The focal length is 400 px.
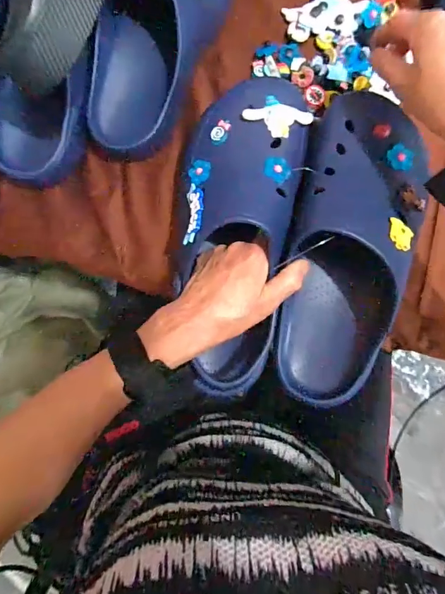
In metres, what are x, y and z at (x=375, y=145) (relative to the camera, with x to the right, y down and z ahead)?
(0.144, -0.145, 0.350)

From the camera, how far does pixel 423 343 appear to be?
0.424m

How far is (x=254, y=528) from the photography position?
10.42 inches

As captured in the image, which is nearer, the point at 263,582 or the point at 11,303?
the point at 263,582

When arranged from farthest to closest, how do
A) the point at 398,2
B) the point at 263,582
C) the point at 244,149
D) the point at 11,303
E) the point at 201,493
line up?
the point at 11,303 → the point at 398,2 → the point at 244,149 → the point at 201,493 → the point at 263,582

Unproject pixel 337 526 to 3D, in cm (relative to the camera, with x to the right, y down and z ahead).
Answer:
(7.2, 13.8, 26.1)

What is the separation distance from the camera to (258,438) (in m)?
0.435

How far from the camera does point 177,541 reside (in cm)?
25.0

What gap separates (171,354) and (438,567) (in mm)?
210

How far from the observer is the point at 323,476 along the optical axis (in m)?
0.442

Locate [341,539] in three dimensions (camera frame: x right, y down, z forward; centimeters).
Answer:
(7.1, 13.9, 25.0)

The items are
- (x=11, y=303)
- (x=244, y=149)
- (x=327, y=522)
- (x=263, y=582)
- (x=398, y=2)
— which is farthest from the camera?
(x=11, y=303)

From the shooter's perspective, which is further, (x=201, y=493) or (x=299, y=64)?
(x=299, y=64)

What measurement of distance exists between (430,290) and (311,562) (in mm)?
291

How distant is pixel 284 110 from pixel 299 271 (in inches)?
5.90

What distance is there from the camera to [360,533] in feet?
0.829

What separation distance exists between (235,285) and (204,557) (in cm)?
18.3

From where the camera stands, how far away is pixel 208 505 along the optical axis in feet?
0.974

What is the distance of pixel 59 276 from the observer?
0.945 meters

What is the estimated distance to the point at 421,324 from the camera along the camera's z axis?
423 mm

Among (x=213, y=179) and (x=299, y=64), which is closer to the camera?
(x=213, y=179)

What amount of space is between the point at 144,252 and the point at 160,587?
0.319m

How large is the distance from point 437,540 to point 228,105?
3.739 ft
